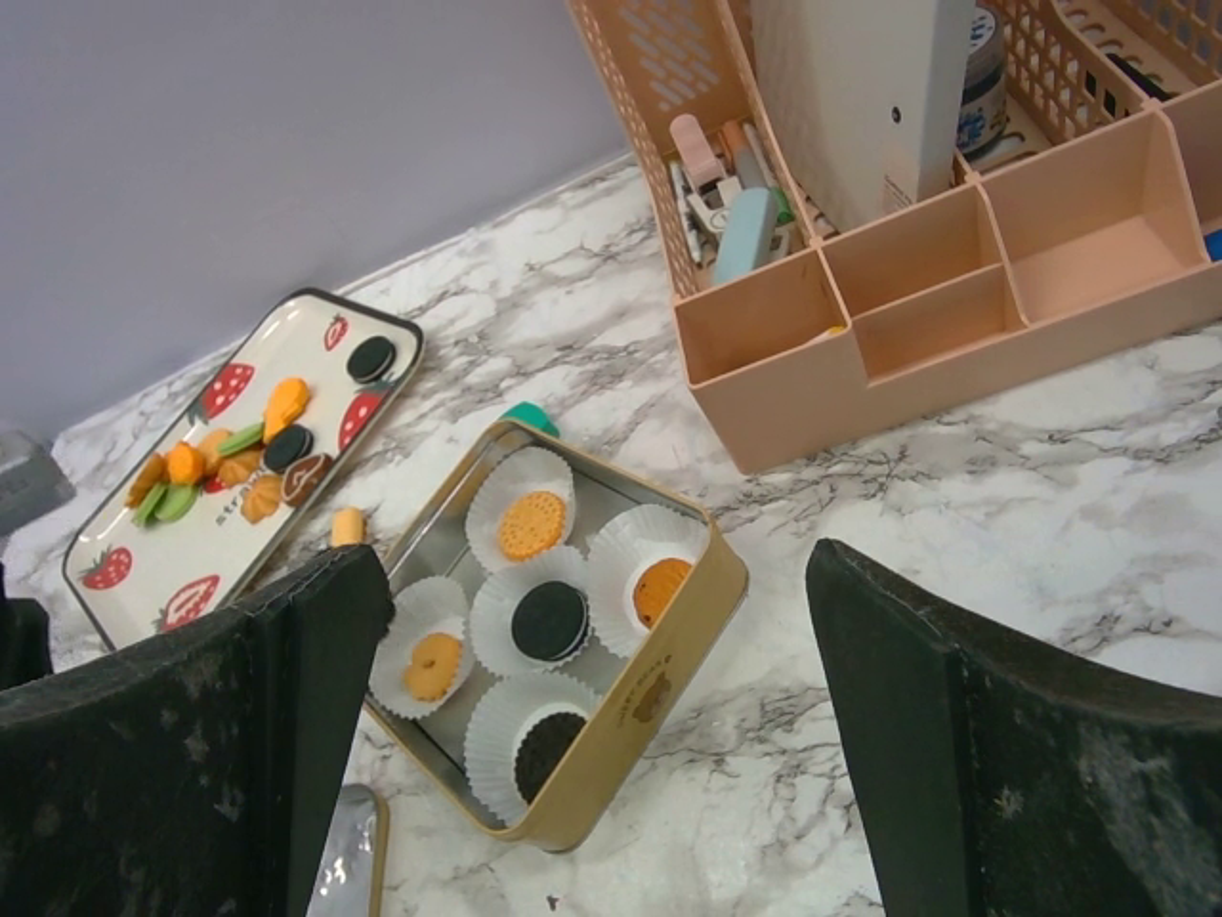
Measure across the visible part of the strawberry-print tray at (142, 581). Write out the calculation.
Real span ≈ 35.5 cm
Opposite edges: (99, 631), (374, 311)
Apparent span = √((374 - 99)² + (631 - 311)²) = 422 px
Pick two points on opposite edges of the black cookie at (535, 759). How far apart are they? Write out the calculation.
Real span ≈ 4.3 cm
Opposite edges: (518, 785), (566, 714)
Apparent span = √((566 - 518)² + (785 - 714)²) = 86 px
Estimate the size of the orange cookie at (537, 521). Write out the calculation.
Real span ≈ 4.8 cm
Opposite edges: (499, 543), (564, 506)
Apparent span = √((564 - 499)² + (543 - 506)²) = 75 px
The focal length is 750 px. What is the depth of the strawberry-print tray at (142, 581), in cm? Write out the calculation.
Distance from the camera = focal length × real span / apparent span = 750 × 35.5 / 422 = 63.1 cm
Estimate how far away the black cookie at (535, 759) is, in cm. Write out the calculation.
Distance from the camera = focal length × real span / apparent span = 750 × 4.3 / 86 = 37.5 cm
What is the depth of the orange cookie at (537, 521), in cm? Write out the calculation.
Distance from the camera = focal length × real span / apparent span = 750 × 4.8 / 75 = 48.0 cm
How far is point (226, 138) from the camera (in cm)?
63.9
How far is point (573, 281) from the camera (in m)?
0.61
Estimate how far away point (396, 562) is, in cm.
45.7
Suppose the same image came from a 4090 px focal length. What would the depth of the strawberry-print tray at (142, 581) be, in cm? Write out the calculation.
Distance from the camera = focal length × real span / apparent span = 4090 × 35.5 / 422 = 344.1 cm
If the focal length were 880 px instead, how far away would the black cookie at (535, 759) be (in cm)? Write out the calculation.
Distance from the camera = focal length × real span / apparent span = 880 × 4.3 / 86 = 44.0 cm
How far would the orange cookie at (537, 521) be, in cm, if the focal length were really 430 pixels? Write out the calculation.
Distance from the camera = focal length × real span / apparent span = 430 × 4.8 / 75 = 27.5 cm
